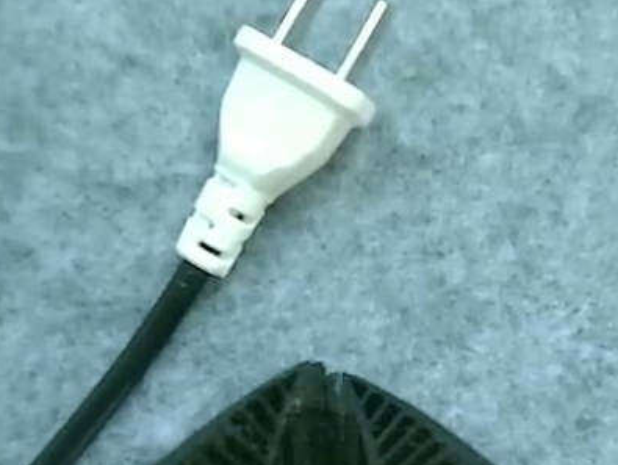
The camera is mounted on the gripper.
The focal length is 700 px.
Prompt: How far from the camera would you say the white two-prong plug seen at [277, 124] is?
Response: 0.116 metres

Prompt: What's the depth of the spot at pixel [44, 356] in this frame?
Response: 0.126 metres

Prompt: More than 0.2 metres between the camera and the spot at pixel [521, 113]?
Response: no

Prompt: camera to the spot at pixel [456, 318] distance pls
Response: 0.122 metres

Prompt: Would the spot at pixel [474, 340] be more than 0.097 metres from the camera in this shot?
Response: yes

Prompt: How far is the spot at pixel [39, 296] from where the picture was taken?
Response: 0.128 metres

